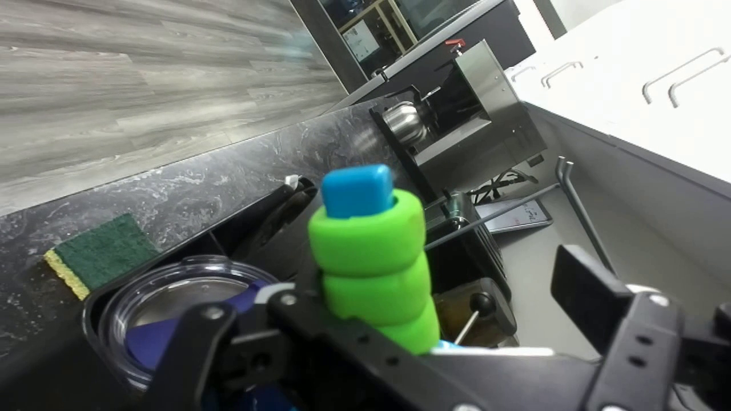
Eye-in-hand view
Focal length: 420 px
**Which is further off, the surface at (85, 162) or the surface at (645, 133)?**
The surface at (85, 162).

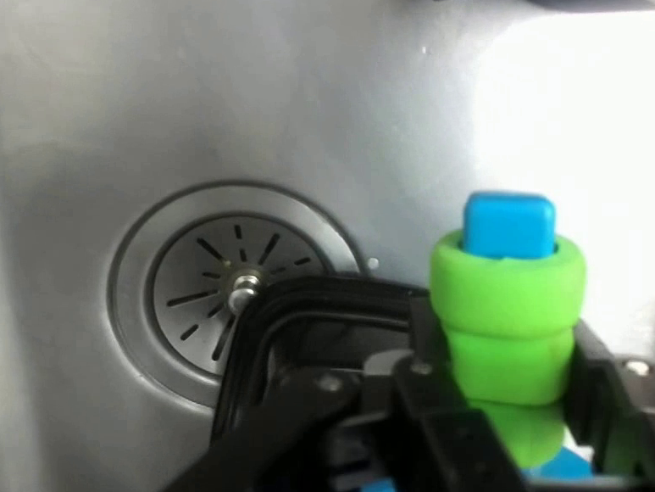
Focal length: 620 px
**Which is further off, the surface at (148, 147) or the green handle at pixel (507, 324)?**
The surface at (148, 147).

